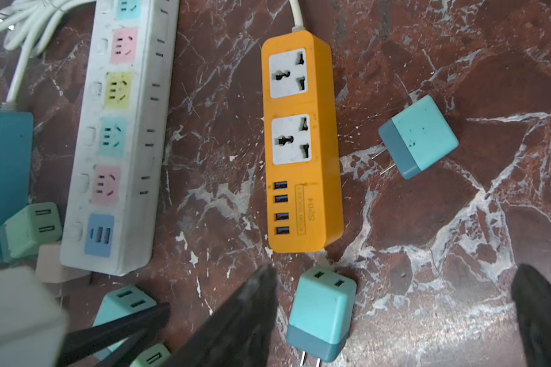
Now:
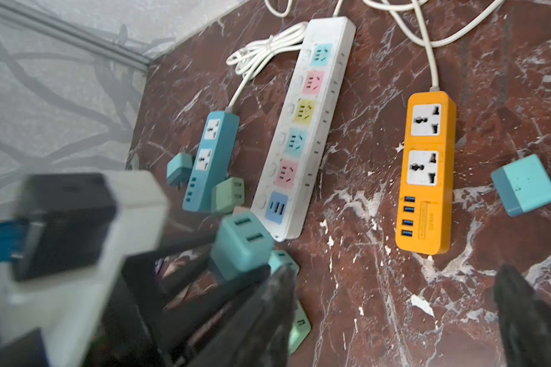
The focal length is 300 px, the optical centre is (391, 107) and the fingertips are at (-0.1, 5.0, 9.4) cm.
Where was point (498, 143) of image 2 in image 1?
[387, 89]
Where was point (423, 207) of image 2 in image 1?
[298, 192]
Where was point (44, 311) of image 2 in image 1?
out of view
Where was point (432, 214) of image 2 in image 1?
[311, 199]
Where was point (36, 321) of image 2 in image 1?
out of view
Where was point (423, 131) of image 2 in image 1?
[287, 90]
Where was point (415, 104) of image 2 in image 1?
[270, 54]
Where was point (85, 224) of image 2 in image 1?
out of view
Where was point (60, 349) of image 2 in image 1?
out of view
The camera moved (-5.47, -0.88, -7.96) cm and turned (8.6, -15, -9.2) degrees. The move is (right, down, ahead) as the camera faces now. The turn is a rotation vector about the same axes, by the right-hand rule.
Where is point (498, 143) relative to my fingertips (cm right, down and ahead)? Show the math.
Same point in image 1: (387, 89)
Lens distortion: small
Without the rotation = (387, 89) rotated by (-8.6, 15, 9.2) degrees = (466, 140)
Shift in x = 466 − 498 = -32 px
Pixels from centre = 466 − 391 = 75 px
Depth = (focal length × move right − pixels from centre × move ahead) ÷ shift = (300 × (-5.47) − 75 × (-7.96)) ÷ (-32) = (-1641 − (-597)) ÷ (-32) = -1044 ÷ (-32) = 32.6 cm
Right of the camera ≈ 11.7 cm
Down from the camera ≈ 3.7 cm
Offset = (right, down, depth) − fingertips = (11.7, 3.7, 32.6) − (-0.1, 5.0, 9.4) = (11.8, -1.3, 23.2) cm
If I closed now, would that point be between the fingertips? no
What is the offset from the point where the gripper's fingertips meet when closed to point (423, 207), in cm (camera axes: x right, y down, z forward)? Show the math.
Same point in image 1: (298, 192)
Lens distortion: small
Without the rotation = (298, 192) rotated by (-8.6, 15, 9.2) degrees = (361, 227)
Shift in x = 361 − 423 = -62 px
Pixels from centre = 361 − 391 = -30 px
Depth = (focal length × move right − pixels from centre × move ahead) ÷ shift = (300 × (-5.47) − (-30) × (-7.96)) ÷ (-62) = (-1641 − 238.8) ÷ (-62) = -1879.8 ÷ (-62) = 30.3 cm
Right of the camera ≈ 3.3 cm
Down from the camera ≈ 9.5 cm
Offset = (right, down, depth) − fingertips = (3.3, 9.5, 30.3) − (-0.1, 5.0, 9.4) = (3.4, 4.5, 20.9) cm
If I closed now, would that point be between the fingertips? no
